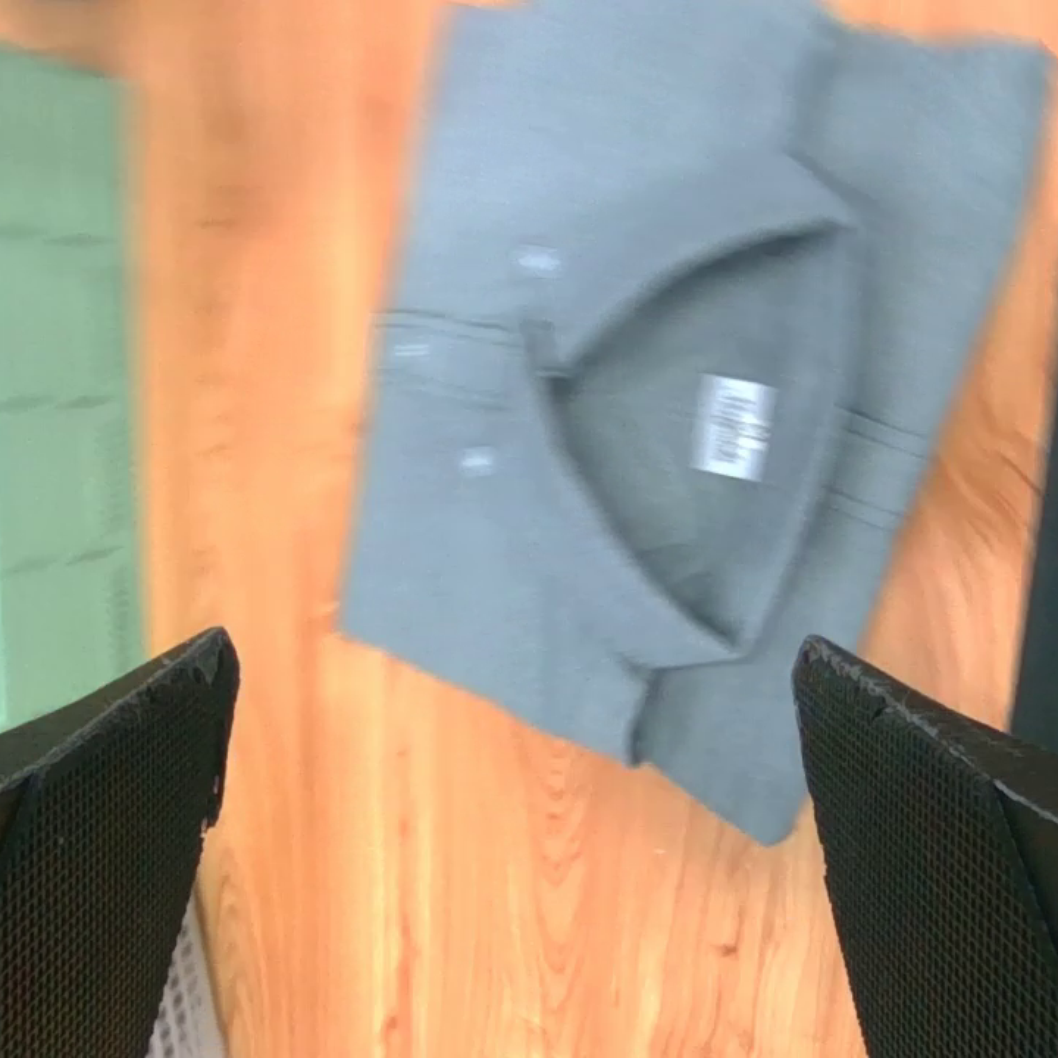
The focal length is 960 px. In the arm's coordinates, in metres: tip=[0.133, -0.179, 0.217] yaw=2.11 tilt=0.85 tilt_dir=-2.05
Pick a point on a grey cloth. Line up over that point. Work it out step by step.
Grey cloth: at (722, 178)
Where the gripper would land: (829, 502)
Offset right in the picture ~ -0.037 m
Offset up in the picture ~ 0.105 m
Picture right, in the arm's axes = (cos(yaw), sin(yaw)) = (cos(2.11), sin(2.11)) = (-0.513, 0.858)
Picture up, in the arm's axes = (-sin(yaw), cos(yaw)) = (-0.858, -0.513)
Move = offset right * picture right + offset up * picture up = -0.037 * (-0.513, 0.858) + 0.105 * (-0.858, -0.513) = (-0.071, -0.086) m
Target = tip + move = (0.133, -0.179) + (-0.071, -0.086) = (0.062, -0.265) m
Distance to move = sqrt((-0.071)**2 + (-0.086)**2) = 0.112 m
Lined up already (within 0.02 m)? 0.112 >= 0.02, so no
